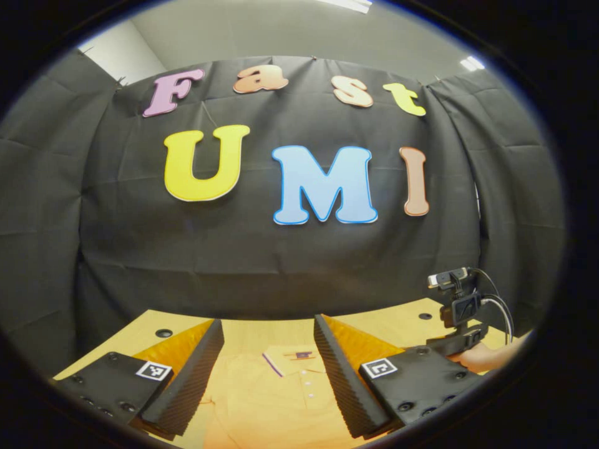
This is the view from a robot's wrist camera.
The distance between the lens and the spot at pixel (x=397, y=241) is 736 mm.
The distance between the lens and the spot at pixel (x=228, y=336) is 490 mm.
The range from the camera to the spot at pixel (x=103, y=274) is 563 mm.
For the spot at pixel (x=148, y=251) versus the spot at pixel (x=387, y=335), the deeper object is the spot at pixel (x=148, y=251).
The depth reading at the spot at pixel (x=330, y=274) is 711 mm.
